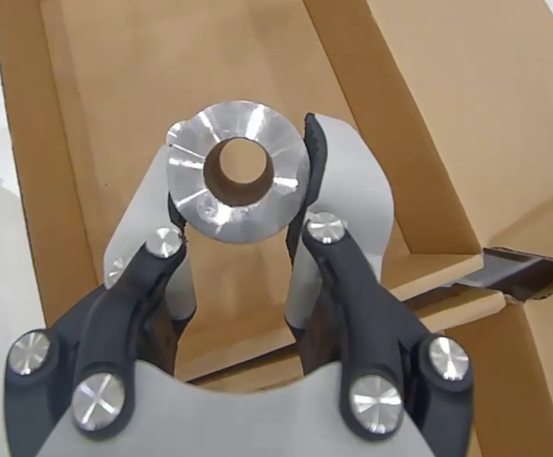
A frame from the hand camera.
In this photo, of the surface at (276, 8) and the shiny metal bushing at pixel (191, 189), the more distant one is the surface at (276, 8).
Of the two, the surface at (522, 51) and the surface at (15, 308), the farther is the surface at (522, 51).
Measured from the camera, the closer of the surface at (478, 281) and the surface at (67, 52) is the surface at (478, 281).
